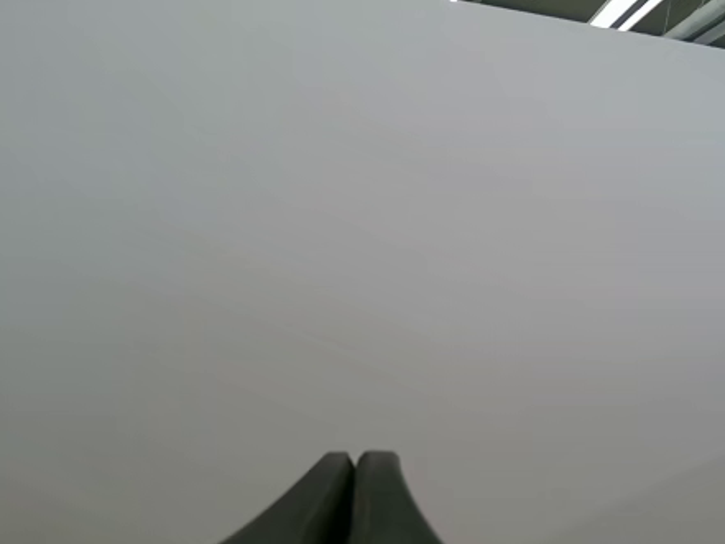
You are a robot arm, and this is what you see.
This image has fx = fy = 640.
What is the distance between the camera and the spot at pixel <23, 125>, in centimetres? Looks like 49.3 cm.
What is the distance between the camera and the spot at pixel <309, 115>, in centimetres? Looks like 46.6 cm.
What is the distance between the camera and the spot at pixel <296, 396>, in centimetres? Looks like 48.9 cm.
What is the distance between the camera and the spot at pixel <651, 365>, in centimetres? Looks like 45.2 cm.
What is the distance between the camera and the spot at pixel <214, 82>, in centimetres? Looks like 47.2 cm.
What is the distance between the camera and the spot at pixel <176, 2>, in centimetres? Looks like 47.0 cm.
